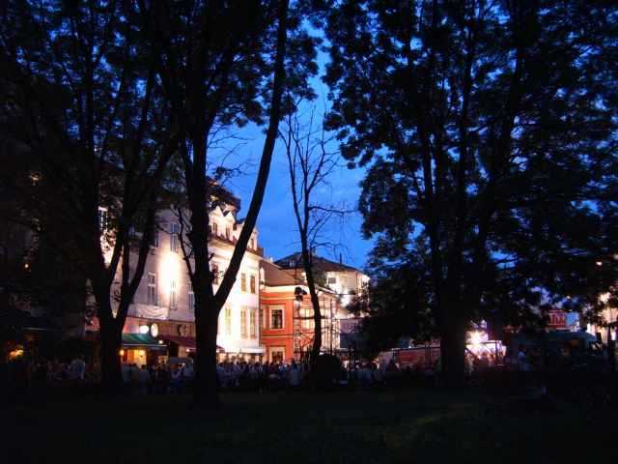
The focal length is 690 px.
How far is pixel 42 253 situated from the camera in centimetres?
2366

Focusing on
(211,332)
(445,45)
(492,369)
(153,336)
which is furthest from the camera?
(153,336)

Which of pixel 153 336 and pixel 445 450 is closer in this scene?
pixel 445 450

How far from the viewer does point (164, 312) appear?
4728 cm

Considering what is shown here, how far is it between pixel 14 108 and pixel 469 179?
1344cm

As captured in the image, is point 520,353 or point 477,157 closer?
point 477,157

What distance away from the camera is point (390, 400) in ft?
59.0

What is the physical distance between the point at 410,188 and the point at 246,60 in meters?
7.68

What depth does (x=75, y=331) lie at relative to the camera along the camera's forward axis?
37.6m

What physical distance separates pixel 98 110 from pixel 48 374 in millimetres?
14315

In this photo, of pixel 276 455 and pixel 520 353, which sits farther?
pixel 520 353

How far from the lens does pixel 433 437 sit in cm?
923

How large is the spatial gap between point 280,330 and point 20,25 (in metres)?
54.3

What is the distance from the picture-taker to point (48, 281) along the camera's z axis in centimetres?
2330

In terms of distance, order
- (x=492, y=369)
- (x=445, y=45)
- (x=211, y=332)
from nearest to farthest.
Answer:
(x=211, y=332) < (x=445, y=45) < (x=492, y=369)

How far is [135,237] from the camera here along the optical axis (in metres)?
22.4

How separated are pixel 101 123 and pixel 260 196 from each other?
6.35m

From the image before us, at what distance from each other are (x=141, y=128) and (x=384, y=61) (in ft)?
21.3

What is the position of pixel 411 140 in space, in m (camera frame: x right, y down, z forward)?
(2.99, -2.66, 20.14)

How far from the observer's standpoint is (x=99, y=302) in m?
18.7

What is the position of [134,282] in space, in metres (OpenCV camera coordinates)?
(-5.17, 1.50, 20.52)

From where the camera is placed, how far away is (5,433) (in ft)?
34.0

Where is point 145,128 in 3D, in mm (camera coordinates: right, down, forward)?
(-4319, -2739, 18250)
